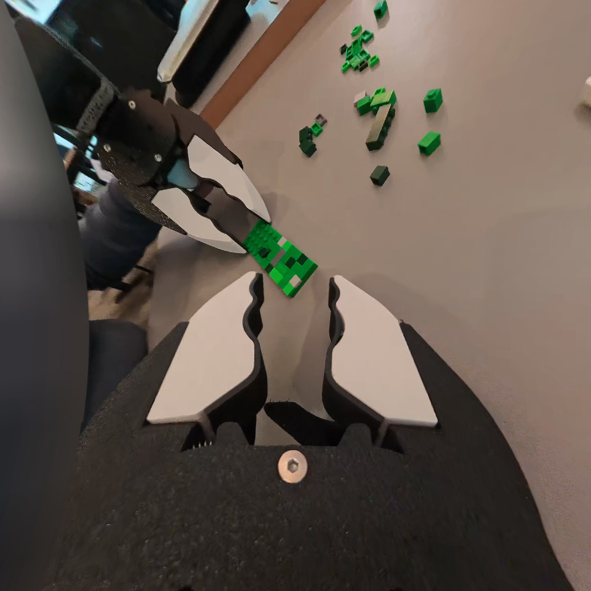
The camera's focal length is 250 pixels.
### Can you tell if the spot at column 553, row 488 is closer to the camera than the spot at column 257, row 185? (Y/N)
Y

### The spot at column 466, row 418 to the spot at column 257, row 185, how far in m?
Approximately 0.278 meters

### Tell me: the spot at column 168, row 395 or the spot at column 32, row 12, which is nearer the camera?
The spot at column 168, row 395

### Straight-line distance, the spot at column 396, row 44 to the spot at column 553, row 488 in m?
Approximately 0.308 meters

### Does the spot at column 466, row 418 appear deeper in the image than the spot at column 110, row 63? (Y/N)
N

